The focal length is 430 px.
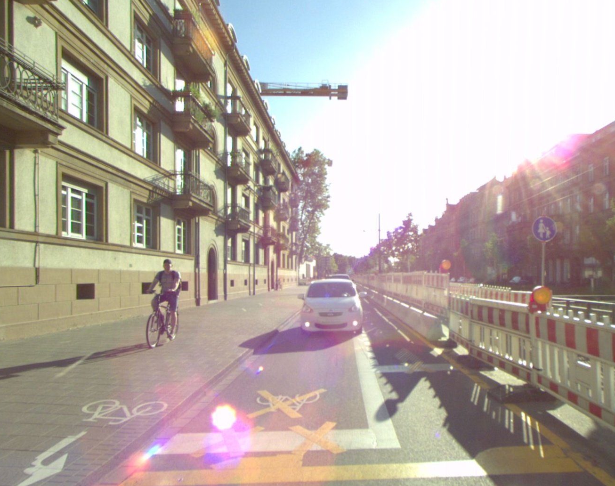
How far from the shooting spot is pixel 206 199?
22.2 m

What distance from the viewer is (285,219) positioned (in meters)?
47.2

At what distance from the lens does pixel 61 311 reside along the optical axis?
11.2 m

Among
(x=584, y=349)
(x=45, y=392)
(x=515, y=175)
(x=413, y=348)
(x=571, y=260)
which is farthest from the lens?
(x=515, y=175)

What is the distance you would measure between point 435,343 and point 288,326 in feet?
20.5

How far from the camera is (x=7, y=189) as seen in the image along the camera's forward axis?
382 inches

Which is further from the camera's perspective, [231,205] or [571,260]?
[571,260]

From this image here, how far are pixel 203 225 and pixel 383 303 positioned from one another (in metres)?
9.65

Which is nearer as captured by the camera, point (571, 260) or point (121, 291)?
point (121, 291)

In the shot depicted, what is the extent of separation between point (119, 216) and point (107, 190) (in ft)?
3.23

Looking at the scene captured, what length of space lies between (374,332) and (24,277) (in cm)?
848

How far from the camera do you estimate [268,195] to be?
37.1m

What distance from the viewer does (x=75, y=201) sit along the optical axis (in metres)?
12.4

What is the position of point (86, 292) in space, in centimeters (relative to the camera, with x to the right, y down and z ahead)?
(-610, 143, 1253)

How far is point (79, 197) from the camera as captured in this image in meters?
12.6

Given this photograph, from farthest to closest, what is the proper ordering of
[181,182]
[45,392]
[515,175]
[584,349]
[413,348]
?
1. [515,175]
2. [181,182]
3. [413,348]
4. [45,392]
5. [584,349]

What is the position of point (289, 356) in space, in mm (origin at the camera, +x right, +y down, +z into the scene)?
(-337, 2408, 8909)

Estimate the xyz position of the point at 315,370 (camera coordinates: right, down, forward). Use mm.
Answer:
(167, 2269, 7469)

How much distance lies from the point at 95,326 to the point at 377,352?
326 inches

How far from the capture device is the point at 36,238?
10.4 meters

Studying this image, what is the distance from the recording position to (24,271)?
10.1 metres

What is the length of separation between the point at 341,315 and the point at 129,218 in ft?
25.9

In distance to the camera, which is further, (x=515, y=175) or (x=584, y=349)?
(x=515, y=175)
